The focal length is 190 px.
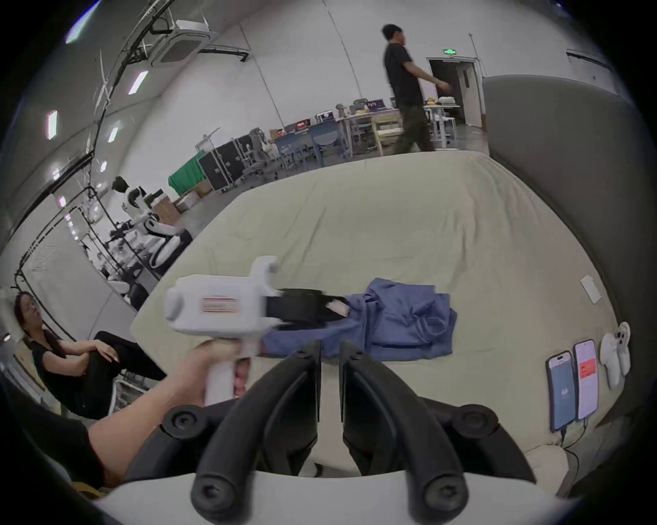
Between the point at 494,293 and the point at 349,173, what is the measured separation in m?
0.983

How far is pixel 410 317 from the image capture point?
0.322 meters

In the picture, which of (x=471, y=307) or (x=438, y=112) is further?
(x=438, y=112)

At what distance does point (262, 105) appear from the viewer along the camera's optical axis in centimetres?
462.0

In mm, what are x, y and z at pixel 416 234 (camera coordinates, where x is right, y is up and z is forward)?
(253, 82, 517)

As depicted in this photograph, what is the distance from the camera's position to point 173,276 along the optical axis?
2.900 feet

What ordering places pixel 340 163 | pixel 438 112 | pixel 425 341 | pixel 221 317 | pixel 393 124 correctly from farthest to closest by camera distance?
pixel 340 163, pixel 393 124, pixel 438 112, pixel 425 341, pixel 221 317

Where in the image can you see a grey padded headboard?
(550, 177)

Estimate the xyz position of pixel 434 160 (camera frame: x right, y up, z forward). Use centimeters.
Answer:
(60.1, 57.7, 89.7)

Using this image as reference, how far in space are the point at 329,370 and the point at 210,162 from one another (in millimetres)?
5849

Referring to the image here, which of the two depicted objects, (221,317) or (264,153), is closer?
(221,317)

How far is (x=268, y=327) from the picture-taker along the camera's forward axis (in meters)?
0.210

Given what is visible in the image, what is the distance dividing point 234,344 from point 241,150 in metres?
6.530

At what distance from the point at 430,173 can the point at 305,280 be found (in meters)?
0.770

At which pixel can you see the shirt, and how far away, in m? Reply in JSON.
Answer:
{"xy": [401, 319], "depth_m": 0.327}

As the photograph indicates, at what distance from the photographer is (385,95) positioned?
3.867 meters

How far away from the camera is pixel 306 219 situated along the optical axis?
0.771 metres

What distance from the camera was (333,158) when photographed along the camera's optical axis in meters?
3.731

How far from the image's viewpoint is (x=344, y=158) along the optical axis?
3.347 meters
